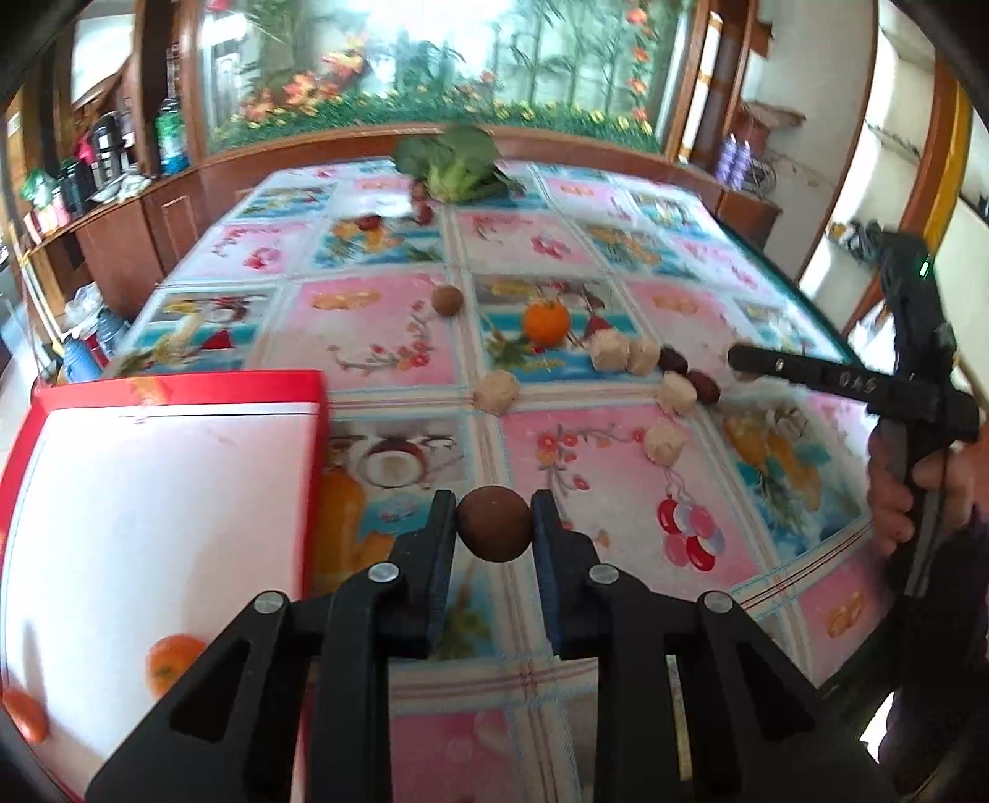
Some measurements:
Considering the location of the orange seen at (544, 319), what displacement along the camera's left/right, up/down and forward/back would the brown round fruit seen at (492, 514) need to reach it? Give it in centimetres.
Right: 3.4 cm, up: 8.9 cm, forward: 13.2 cm
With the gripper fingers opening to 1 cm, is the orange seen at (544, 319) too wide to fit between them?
Yes
